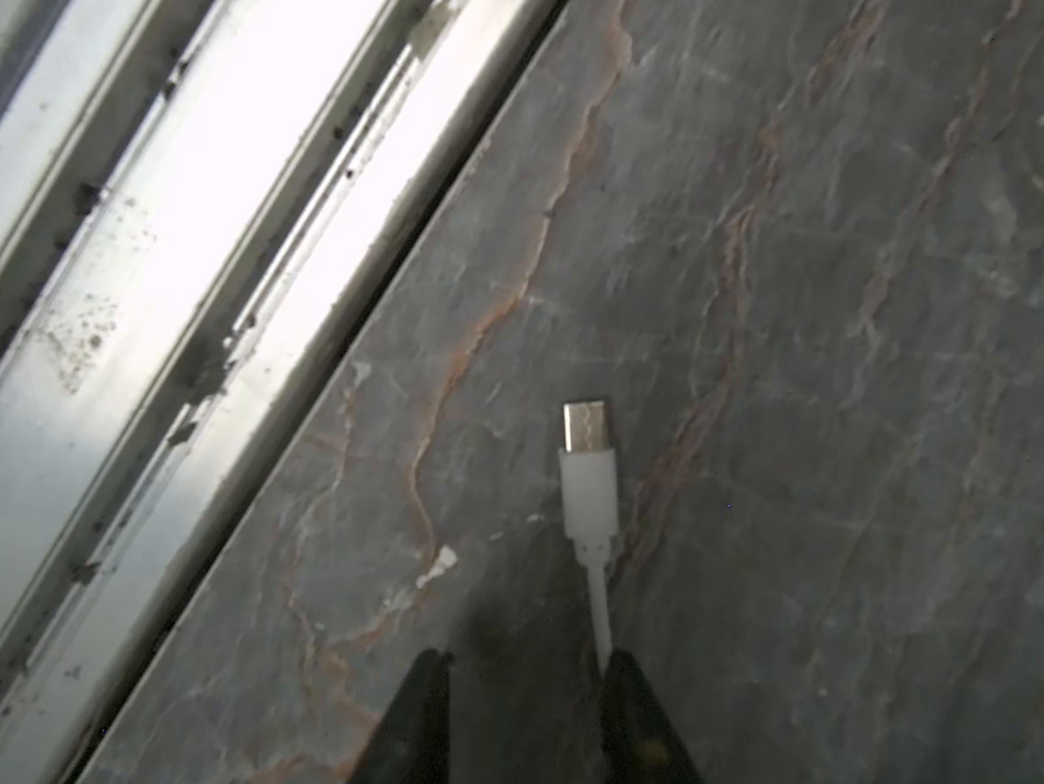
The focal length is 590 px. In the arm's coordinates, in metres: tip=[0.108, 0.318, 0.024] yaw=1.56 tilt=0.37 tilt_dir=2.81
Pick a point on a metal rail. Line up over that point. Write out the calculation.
Metal rail: at (133, 268)
Going straight down, the gripper lands at: (527, 625)
Gap right in the image ~ -0.067 m
Gap up in the image ~ 0.060 m
Image right, in the arm's axes = (cos(yaw), sin(yaw)) = (cos(1.56), sin(1.56)) = (0.011, 1.000)
Image up, in the arm's axes = (-sin(yaw), cos(yaw)) = (-1.000, 0.011)
Move = gap right * image right + gap up * image up = -0.067 * (0.011, 1.000) + 0.060 * (-1.000, 0.011) = (-0.061, -0.066) m
Goal = tip + move = (0.108, 0.318) + (-0.061, -0.066) = (0.047, 0.252) m
Length of the move = sqrt((-0.061)**2 + (-0.066)**2) = 0.090 m
Lined up before moving (within 0.02 m)? 0.090 >= 0.02, so no
